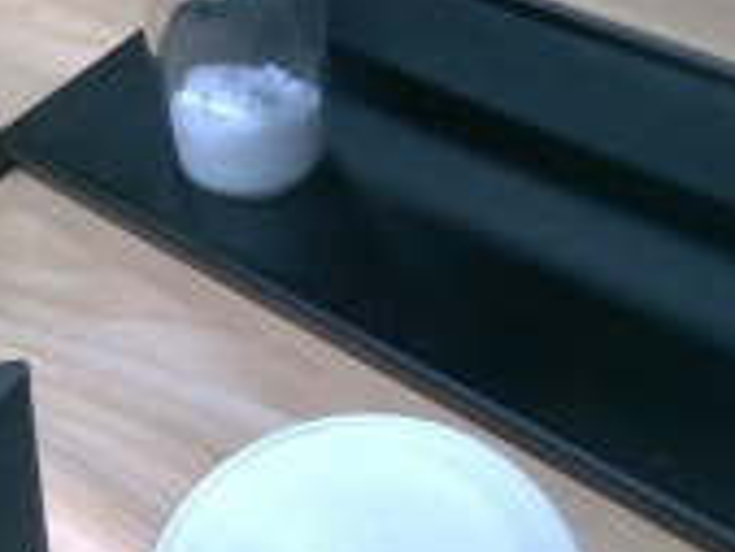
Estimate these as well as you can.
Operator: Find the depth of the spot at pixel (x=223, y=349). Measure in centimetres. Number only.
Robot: 31.0
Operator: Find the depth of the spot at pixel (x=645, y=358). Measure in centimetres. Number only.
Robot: 28.8
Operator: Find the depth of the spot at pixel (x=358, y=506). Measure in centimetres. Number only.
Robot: 12.0
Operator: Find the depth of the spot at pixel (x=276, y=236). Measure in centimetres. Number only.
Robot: 32.5
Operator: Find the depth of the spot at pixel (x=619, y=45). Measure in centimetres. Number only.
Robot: 39.5
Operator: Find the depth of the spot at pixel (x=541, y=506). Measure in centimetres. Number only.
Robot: 12.0
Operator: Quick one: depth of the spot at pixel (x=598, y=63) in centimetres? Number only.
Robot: 39.0
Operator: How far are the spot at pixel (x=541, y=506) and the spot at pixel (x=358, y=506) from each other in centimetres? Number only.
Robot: 2.3
